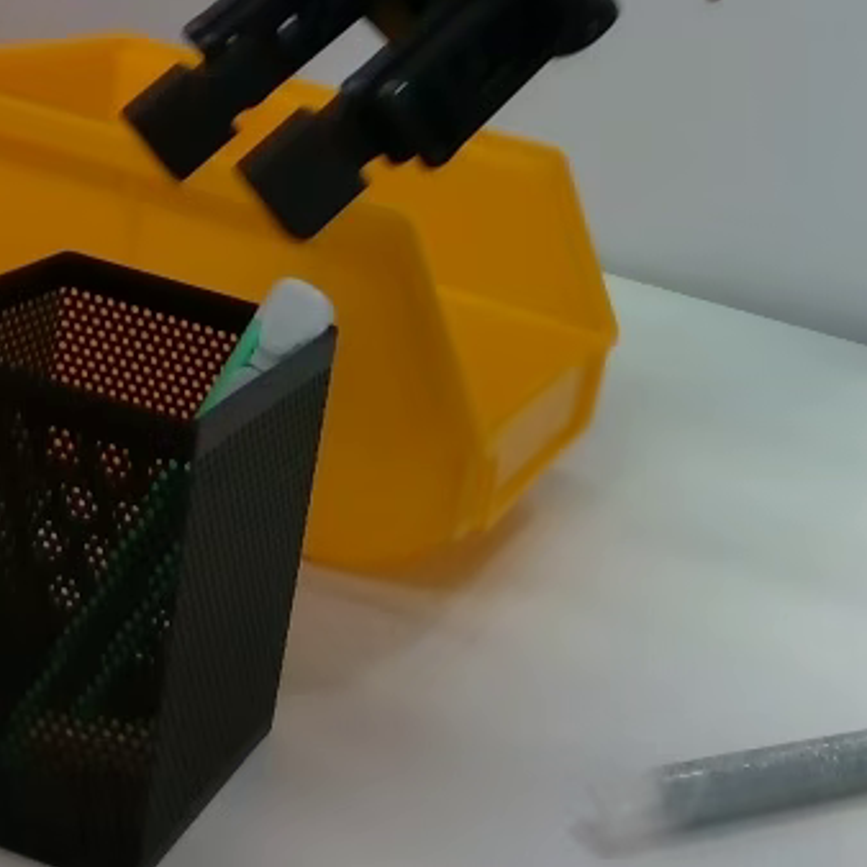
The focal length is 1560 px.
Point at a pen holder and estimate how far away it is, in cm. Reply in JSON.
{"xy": [73, 714], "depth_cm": 32.0}
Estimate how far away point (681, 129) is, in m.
0.853
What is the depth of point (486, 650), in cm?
45.2
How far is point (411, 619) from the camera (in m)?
0.459
